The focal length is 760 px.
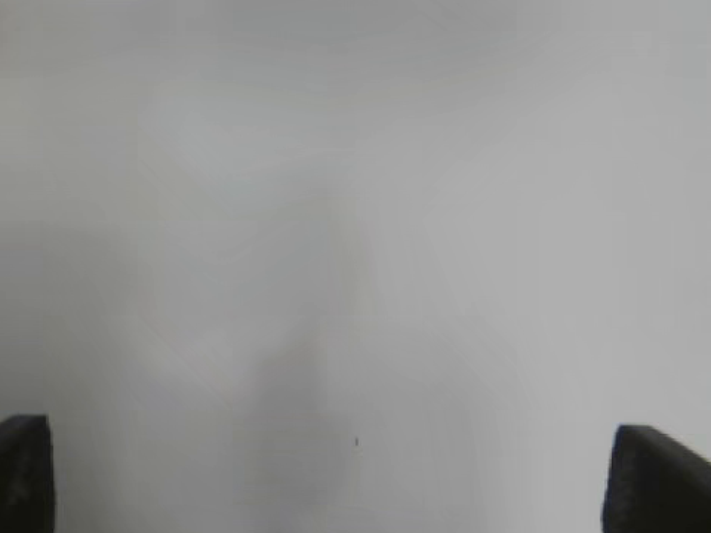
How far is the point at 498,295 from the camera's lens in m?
0.30

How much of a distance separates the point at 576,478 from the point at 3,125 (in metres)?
0.27

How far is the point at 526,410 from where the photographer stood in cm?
28.7

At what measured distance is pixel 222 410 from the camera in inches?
11.33

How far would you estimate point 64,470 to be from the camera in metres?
0.28

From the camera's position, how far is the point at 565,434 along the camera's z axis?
0.933ft

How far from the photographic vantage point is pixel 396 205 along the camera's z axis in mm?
308

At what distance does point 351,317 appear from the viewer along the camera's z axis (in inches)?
11.67

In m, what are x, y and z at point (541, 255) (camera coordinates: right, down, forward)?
(0.073, -0.004, 0.302)

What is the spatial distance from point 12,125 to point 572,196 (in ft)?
0.76

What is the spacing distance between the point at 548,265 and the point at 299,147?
111 mm

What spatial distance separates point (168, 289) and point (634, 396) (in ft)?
0.60

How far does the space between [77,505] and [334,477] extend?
0.10 metres

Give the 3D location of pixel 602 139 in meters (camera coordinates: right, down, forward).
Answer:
(0.100, -0.051, 0.313)

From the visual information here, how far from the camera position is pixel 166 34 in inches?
12.83

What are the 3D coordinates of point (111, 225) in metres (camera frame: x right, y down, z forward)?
(-0.099, -0.017, 0.307)

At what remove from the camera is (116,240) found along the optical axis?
0.30m

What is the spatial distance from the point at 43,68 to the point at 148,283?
107 millimetres
